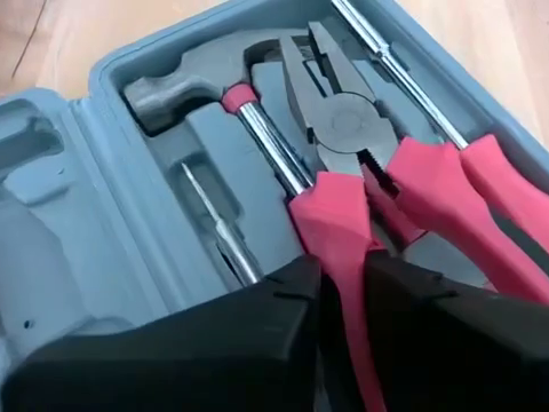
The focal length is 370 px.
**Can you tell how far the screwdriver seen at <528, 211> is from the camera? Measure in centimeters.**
10.3 centimeters

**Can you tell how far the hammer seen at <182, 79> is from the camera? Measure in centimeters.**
13.3 centimeters

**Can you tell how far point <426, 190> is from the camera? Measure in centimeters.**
10.1 centimeters

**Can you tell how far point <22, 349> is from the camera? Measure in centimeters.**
12.0 centimeters

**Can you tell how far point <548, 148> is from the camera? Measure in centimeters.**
13.9 centimeters

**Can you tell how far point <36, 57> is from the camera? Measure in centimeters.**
17.0 centimeters

